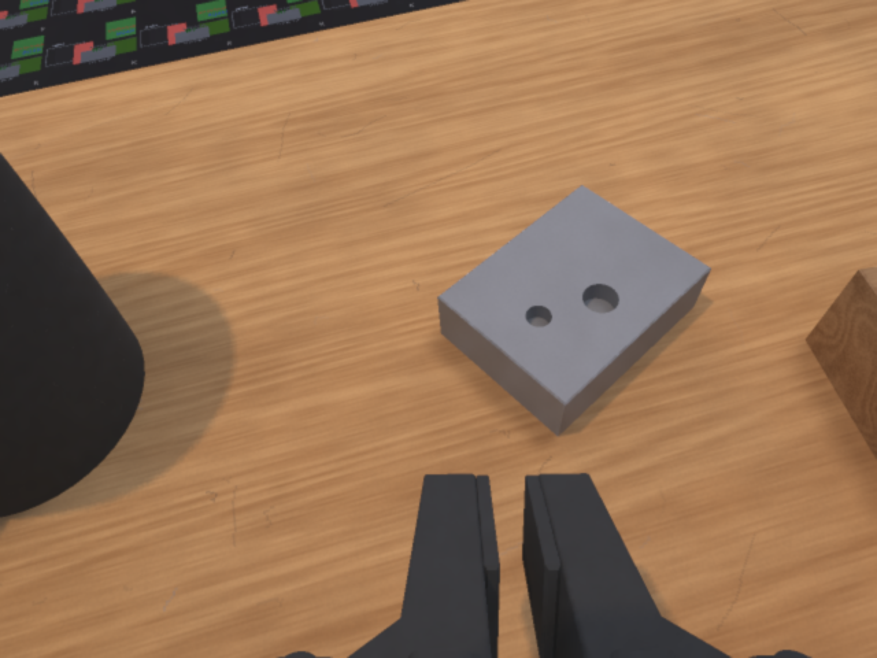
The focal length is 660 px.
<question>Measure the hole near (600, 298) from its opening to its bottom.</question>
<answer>approx. 0.7 cm</answer>
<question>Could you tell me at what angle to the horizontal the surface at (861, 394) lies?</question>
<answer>approx. 90 deg</answer>
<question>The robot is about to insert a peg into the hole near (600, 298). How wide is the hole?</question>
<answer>approx. 1.1 cm</answer>
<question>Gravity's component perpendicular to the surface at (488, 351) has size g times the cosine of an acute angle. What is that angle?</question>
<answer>approx. 90 deg</answer>
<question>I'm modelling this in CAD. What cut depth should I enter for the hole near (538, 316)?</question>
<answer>approx. 0.6 cm</answer>
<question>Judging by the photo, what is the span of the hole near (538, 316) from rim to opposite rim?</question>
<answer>approx. 0.8 cm</answer>
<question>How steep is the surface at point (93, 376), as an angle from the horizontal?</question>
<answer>approx. 88 deg</answer>
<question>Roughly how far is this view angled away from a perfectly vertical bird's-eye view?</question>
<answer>approx. 34 deg</answer>
